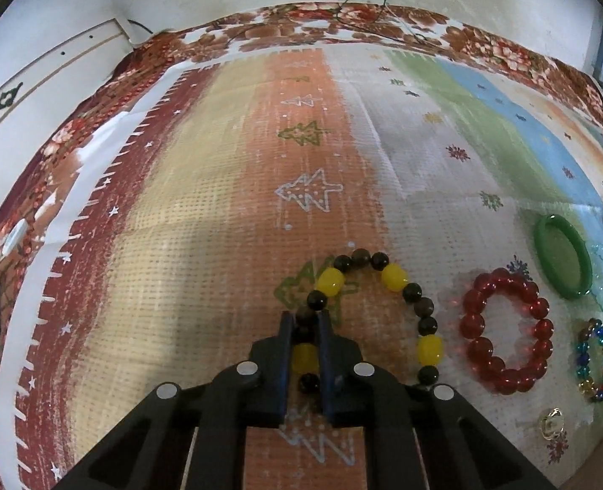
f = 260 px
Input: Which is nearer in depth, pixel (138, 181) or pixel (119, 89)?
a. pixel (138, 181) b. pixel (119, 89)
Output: a
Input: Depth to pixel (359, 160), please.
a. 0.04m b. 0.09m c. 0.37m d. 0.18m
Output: d
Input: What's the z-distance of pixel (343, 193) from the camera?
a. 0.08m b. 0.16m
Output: b
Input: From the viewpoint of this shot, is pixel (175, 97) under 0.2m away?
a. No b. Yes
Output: a
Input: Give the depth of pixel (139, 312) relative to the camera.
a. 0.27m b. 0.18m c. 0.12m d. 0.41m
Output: c
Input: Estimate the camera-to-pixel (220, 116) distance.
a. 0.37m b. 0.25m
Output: b
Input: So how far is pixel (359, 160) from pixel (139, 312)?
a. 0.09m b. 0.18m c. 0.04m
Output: b
